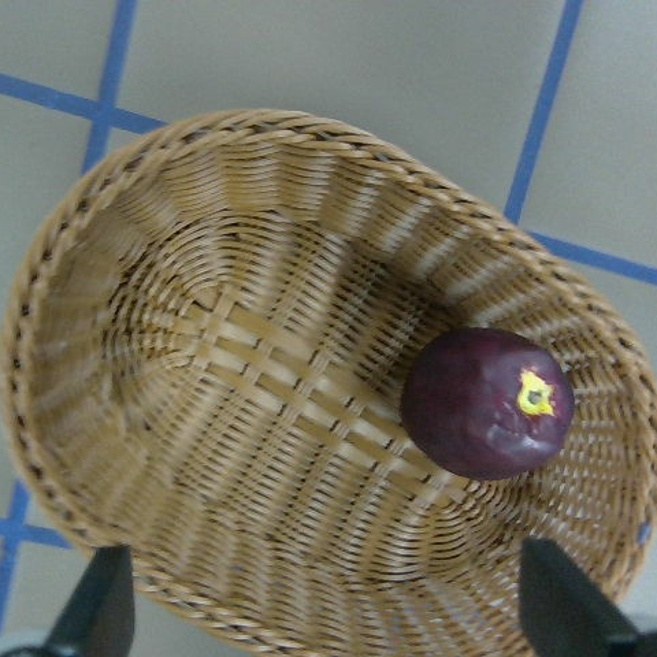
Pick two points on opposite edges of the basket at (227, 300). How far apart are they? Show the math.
Real size ≈ 34.3 cm
Edges: (42, 225), (621, 592)
Size in the image = √((621 − 42)² + (592 − 225)²) = 686 px
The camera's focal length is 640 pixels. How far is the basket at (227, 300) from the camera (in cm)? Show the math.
Distance = focal length × real size / size in the image = 640 × 34.3 / 686 = 32.0 cm
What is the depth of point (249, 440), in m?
0.357
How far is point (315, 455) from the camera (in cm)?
36.3
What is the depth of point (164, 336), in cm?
34.2
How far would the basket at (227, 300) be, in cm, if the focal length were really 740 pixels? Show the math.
Distance = focal length × real size / size in the image = 740 × 34.3 / 686 = 37.0 cm
